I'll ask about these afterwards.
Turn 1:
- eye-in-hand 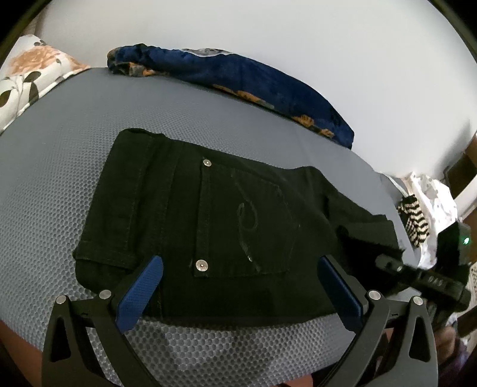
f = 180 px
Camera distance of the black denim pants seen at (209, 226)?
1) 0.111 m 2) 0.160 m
2
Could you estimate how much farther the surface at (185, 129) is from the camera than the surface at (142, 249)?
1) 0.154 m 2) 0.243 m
1
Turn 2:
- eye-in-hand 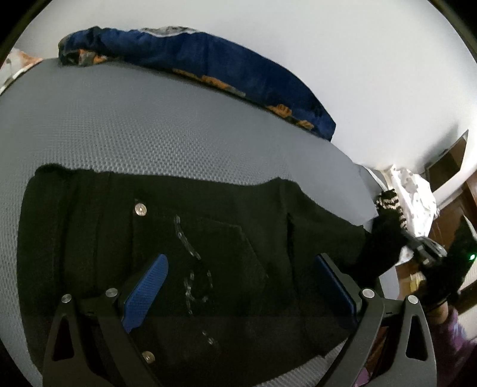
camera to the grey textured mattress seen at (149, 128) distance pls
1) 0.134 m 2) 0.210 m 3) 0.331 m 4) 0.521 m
2
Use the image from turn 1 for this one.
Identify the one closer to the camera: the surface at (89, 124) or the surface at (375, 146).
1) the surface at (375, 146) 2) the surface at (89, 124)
2
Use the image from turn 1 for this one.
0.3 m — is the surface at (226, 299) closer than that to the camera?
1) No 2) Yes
2
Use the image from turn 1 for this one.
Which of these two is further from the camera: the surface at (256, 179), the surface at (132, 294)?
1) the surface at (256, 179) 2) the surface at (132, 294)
1
